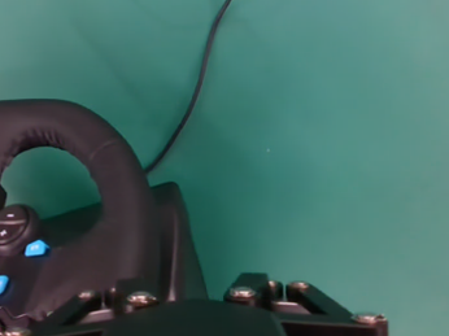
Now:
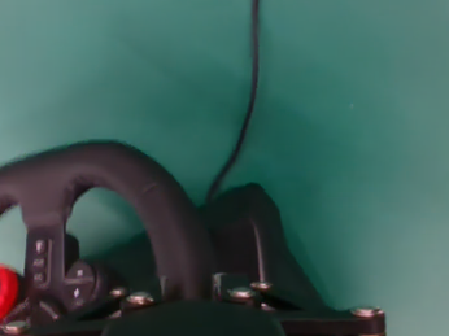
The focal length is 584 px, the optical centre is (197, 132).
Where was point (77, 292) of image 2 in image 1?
[3, 232]
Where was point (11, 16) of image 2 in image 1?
out of view
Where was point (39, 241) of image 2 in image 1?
out of view
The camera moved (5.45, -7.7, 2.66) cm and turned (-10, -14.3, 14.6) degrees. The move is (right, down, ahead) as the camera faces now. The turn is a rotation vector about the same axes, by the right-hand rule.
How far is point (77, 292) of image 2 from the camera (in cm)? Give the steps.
Same point in image 1: (3, 232)
Lens distortion: small
Corrected for the turn = (3, 232) rotated by (10, 14.3, -14.6) degrees = (173, 152)
Shift in y = 152 - 292 = -140 px
Pixels from centre = 152 - 132 = 20 px
Depth = (focal length · move down - pixels from centre · move ahead) / shift = (584 · (-7.7) - 20 · 2.66) / (-140) = (-4496.8 - 53.2) / (-140) = -4550 / (-140) = 32.5 cm
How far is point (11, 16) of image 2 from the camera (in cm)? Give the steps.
Same point in image 1: out of view, so can't triangulate
Depth by eye ≈ 46.5 cm
